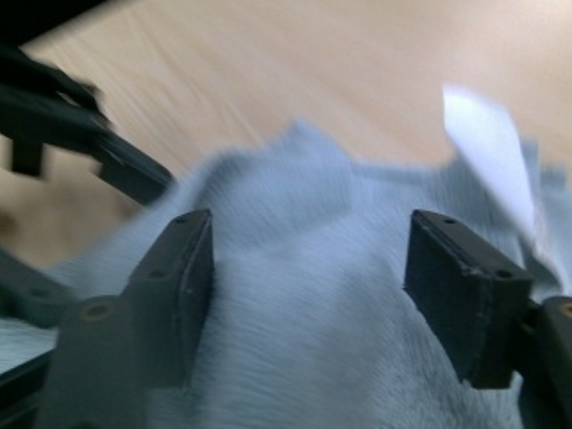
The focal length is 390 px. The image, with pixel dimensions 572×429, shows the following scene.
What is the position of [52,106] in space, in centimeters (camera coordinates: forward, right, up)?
(16.6, -10.2, 4.7)

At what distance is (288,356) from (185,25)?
29.5 centimetres

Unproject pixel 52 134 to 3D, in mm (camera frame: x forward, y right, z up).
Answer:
(164, -101, 34)

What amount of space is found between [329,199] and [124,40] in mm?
264

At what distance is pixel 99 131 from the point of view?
0.559 ft

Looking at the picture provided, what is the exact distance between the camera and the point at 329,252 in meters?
0.178

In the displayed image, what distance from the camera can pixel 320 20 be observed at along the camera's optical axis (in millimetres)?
294

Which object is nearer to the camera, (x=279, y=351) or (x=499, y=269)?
(x=499, y=269)

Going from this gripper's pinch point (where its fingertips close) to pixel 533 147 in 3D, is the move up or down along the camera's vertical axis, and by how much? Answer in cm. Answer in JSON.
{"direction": "up", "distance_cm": 3.9}

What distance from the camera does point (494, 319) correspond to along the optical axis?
72mm

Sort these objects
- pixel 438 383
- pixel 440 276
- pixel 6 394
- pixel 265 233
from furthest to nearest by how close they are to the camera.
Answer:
pixel 265 233
pixel 438 383
pixel 440 276
pixel 6 394

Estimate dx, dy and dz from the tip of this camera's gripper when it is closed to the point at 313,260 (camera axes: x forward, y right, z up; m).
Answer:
(0.064, 0.006, -0.014)

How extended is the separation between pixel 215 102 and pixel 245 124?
0.113 feet

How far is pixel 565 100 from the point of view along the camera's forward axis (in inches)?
8.21

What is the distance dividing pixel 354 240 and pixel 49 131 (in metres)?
0.142

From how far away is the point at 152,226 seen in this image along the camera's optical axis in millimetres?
169

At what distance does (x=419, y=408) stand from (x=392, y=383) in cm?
1.2

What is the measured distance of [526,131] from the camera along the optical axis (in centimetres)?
20.2

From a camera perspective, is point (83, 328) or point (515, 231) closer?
point (83, 328)

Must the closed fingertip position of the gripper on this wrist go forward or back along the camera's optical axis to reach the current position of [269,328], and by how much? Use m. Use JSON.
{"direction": "forward", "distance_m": 0.044}

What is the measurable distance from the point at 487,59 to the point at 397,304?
17.1 cm

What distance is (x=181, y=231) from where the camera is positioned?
0.089 m

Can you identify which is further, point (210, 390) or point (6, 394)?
point (210, 390)

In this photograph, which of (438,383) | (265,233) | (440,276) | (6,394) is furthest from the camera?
(265,233)

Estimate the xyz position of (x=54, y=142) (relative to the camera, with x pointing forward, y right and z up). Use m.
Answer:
(0.167, -0.101, 0.032)

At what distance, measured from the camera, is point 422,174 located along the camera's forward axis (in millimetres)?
195

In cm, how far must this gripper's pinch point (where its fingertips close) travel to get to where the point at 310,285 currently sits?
6.1
